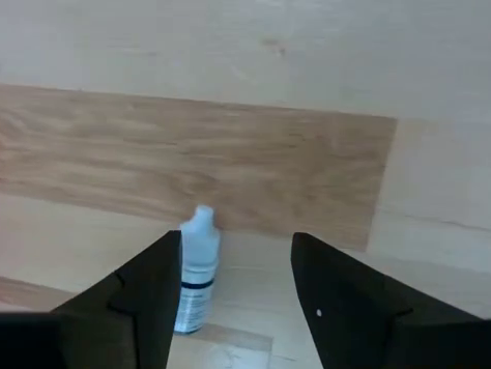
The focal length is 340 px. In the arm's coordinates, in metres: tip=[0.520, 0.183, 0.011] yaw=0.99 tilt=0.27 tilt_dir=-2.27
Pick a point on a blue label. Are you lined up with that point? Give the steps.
Blue label: pixel (197, 272)
Spot straight below the gripper: (248, 225)
Offset right in the picture ≈ -0.015 m
Offset up in the picture ≈ -0.013 m
Picture right, in the arm's axes = (cos(yaw), sin(yaw)) = (cos(0.99), sin(0.99)) = (0.549, 0.836)
Picture up, in the arm's axes = (-sin(yaw), cos(yaw)) = (-0.836, 0.549)
Move = offset right × picture right + offset up × picture up = -0.015 × (0.549, 0.836) + (-0.013) × (-0.836, 0.549) = (0.003, -0.020) m
Goal = tip + move = (0.520, 0.183) + (0.003, -0.020) = (0.523, 0.163) m
Distance to move = √(0.003² + (-0.020)²) = 0.02022 m
Lined up (within 0.02 m)? 0.02022 ≥ 0.02, so no
